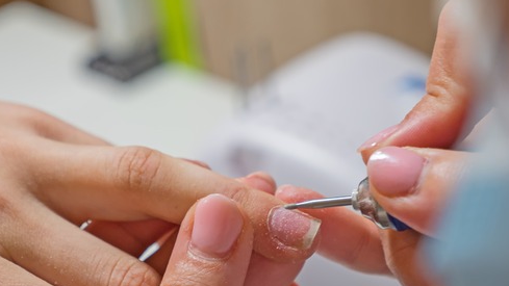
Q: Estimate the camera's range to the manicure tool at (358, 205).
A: 345 millimeters
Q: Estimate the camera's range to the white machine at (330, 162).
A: 483 millimeters
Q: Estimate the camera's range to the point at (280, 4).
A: 639 millimeters
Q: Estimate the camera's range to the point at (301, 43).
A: 645 millimeters
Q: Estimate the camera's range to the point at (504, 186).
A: 274 millimeters
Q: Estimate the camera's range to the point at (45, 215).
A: 384 millimeters
